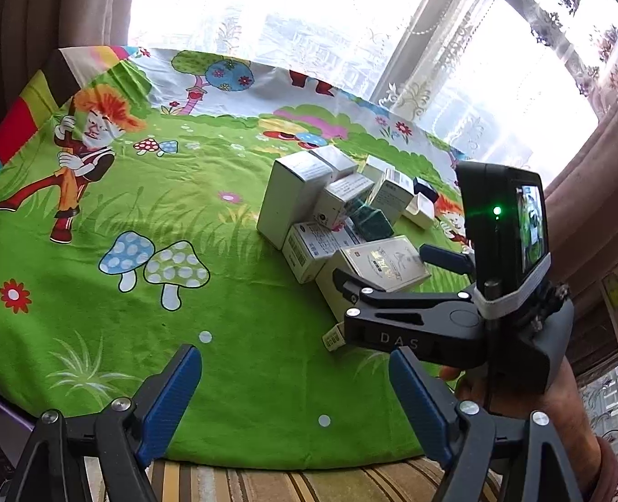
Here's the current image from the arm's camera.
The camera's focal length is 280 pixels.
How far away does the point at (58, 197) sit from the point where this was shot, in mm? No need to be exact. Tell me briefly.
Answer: Depth: 208 mm.
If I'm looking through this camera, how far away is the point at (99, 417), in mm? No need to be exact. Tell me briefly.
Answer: It's 55 mm away.
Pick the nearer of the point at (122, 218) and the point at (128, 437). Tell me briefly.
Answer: The point at (128, 437) is in front.
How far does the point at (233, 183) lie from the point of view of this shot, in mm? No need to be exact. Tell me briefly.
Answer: Roughly 313 mm.
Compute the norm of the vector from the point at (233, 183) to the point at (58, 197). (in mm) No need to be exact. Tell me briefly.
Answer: About 210 mm, straight-line.
